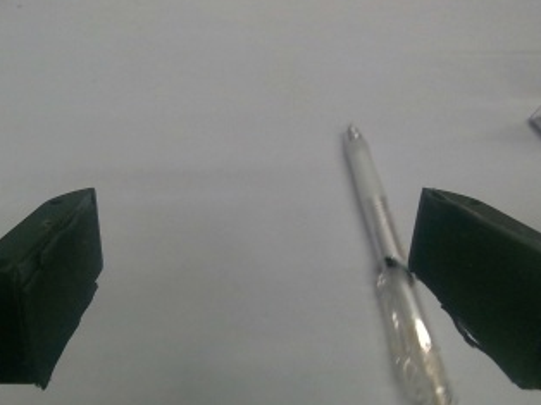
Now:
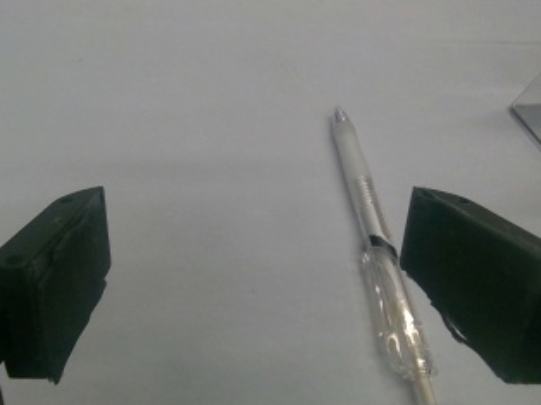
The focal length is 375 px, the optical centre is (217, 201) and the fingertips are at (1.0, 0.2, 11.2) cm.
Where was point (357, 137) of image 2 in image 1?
[370, 154]
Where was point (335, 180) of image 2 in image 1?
[348, 198]
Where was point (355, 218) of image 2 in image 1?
[370, 238]
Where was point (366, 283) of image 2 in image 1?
[381, 306]
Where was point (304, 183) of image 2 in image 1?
[316, 202]
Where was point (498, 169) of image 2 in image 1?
[519, 185]
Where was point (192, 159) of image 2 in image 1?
[199, 174]
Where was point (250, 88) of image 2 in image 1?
[260, 103]
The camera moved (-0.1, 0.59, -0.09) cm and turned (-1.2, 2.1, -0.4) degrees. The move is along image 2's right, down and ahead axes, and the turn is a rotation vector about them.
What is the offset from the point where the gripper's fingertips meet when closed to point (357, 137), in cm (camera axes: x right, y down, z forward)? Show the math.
Match in image 1: (370, 154)
Lens distortion: small
With the camera's turn undone = (370, 154) rotated by (1.2, -2.1, 0.4) degrees = (355, 148)
Shift in y = 148 − 137 = 11 px
Pixels from centre = 148 − 201 = -53 px
Depth = (focal length × move down − pixels from centre × move ahead) ÷ shift = (375 × 0.59 − (-53) × (-0.09)) ÷ 11 = (221.25 − 4.77) ÷ 11 = 216.48 ÷ 11 = 19.7 cm
Right of the camera = (x − centre x) × depth ÷ focal length = (357 − 217) × 19.7 ÷ 375 = 7.4 cm
Down from the camera = (y − centre y) × depth ÷ focal length = (137 − 201) × 19.7 ÷ 375 = -3.4 cm
From the fingertips = (right, down, depth) − fingertips = (7.4, -3.4, 19.7) − (1.0, 0.2, 11.2) = (6.4, -3.6, 8.5) cm
Between the fingers? no
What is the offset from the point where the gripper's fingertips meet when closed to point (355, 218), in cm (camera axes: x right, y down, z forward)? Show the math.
Match in image 1: (370, 238)
Lens distortion: small
With the camera's turn undone = (370, 238) rotated by (1.2, -2.1, 0.4) degrees = (354, 231)
Shift in y = 231 − 218 = 13 px
Pixels from centre = 231 − 201 = 30 px
Depth = (focal length × move down − pixels from centre × move ahead) ÷ shift = (375 × 0.59 − 30 × (-0.09)) ÷ 13 = (221.25 − (-2.7)) ÷ 13 = 223.95 ÷ 13 = 17.2 cm
Right of the camera = (x − centre x) × depth ÷ focal length = (355 − 217) × 17.2 ÷ 375 = 6.3 cm
Down from the camera = (y − centre y) × depth ÷ focal length = (218 − 201) × 17.2 ÷ 375 = 0.8 cm
From the fingertips = (right, down, depth) − fingertips = (6.3, 0.8, 17.2) − (1.0, 0.2, 11.2) = (5.3, 0.6, 6.0) cm
Between the fingers? no
